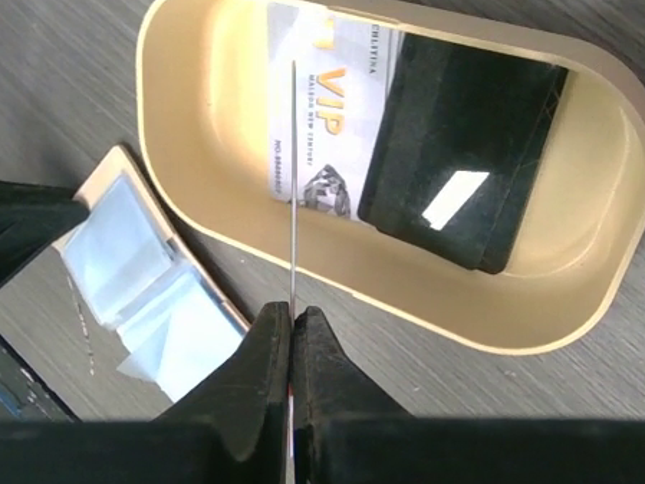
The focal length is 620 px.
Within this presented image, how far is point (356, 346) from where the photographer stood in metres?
0.305

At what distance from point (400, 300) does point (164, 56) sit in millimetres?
135

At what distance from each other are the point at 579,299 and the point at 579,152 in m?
0.050

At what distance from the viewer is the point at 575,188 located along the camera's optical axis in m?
0.219

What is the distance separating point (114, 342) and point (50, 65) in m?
0.183

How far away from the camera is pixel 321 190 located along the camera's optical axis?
0.887 feet

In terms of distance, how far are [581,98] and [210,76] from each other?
0.498ft

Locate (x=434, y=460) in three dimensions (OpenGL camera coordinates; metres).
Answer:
(0.006, -0.011, -0.033)

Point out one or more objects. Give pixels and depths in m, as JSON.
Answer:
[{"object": "thin credit card", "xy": [292, 174], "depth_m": 0.273}, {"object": "oval cream tray", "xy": [621, 196], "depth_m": 0.209}]

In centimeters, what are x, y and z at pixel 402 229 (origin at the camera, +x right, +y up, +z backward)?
(3.3, 0.5, -25.8)

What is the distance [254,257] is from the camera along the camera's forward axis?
1.056ft

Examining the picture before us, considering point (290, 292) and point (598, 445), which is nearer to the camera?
point (598, 445)

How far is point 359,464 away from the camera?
0.108 ft

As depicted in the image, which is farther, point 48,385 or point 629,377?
point 48,385

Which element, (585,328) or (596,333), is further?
(596,333)

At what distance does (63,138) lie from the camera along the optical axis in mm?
353

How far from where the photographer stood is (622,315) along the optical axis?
0.764ft

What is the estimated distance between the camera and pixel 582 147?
212mm
